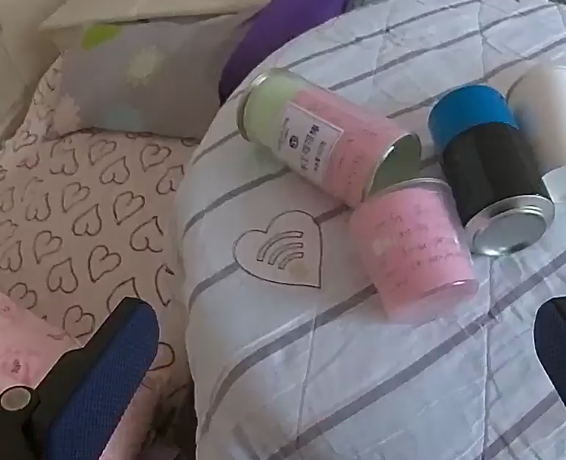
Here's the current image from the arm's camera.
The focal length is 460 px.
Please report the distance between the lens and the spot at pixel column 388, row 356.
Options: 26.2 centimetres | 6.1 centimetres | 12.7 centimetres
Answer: 26.2 centimetres
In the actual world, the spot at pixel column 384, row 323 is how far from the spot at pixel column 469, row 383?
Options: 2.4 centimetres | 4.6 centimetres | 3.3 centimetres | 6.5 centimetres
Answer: 6.5 centimetres
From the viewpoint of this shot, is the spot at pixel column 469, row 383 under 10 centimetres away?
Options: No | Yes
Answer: No
